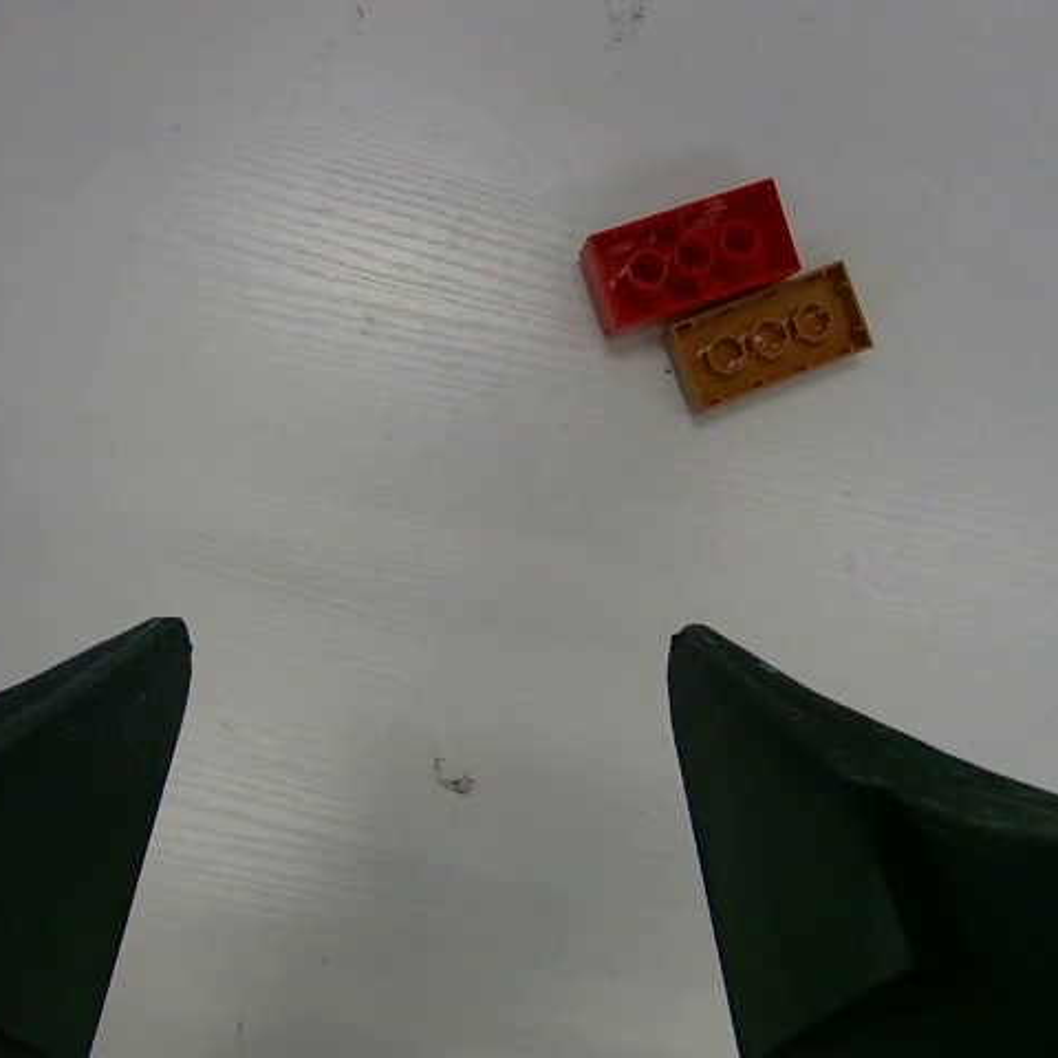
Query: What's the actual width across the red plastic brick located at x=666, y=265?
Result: ~3.3 centimetres
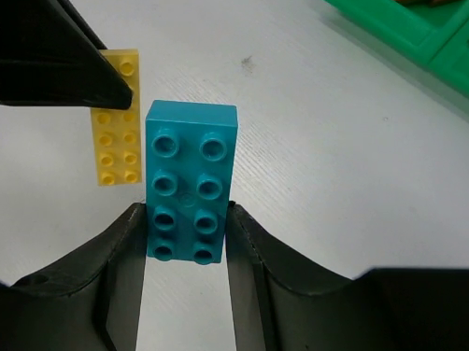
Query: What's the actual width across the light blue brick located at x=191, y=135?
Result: ~3.1 centimetres
